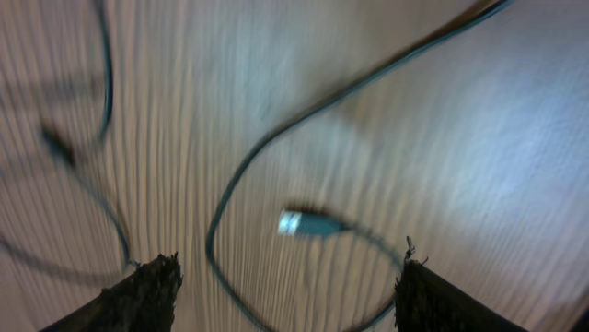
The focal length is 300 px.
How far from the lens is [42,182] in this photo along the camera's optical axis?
242 mm

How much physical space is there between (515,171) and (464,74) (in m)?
0.069

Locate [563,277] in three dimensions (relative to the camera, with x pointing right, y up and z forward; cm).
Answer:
(18.6, -7.7, 20.2)

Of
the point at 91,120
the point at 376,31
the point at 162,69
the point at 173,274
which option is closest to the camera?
the point at 173,274

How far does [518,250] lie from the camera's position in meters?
0.199

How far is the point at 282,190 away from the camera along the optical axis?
0.687 feet

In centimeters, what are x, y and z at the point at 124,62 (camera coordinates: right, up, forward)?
(-10.8, 6.6, 19.1)

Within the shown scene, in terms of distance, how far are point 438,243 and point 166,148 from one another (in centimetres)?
20.3

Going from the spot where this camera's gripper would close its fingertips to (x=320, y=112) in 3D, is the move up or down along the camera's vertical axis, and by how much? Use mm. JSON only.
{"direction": "up", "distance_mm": 67}

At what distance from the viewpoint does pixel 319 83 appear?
17.7 cm

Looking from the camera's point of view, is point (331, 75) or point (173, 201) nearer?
point (331, 75)

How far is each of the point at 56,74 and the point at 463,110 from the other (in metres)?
0.263

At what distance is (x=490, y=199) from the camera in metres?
0.189

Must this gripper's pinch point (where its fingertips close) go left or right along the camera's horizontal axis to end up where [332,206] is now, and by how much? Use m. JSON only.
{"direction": "right", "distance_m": 0.029}

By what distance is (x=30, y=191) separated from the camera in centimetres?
24.8

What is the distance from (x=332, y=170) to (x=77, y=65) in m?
0.183

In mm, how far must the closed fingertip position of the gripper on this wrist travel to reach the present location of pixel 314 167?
110

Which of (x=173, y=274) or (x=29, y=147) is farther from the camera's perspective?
(x=29, y=147)

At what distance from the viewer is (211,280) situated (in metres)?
0.255

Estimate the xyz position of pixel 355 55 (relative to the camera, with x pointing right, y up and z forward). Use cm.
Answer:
(3.6, 6.1, 16.8)

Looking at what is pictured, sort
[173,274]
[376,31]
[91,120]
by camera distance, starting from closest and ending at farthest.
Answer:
[173,274] → [376,31] → [91,120]

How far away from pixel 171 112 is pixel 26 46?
10.6 cm

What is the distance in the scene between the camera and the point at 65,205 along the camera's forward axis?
0.248m

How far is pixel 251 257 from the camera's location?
0.781 feet

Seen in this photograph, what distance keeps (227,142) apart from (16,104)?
0.532 feet

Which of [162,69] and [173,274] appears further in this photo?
[162,69]

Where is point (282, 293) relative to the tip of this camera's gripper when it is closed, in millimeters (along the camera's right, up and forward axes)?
(-8, -73, 154)
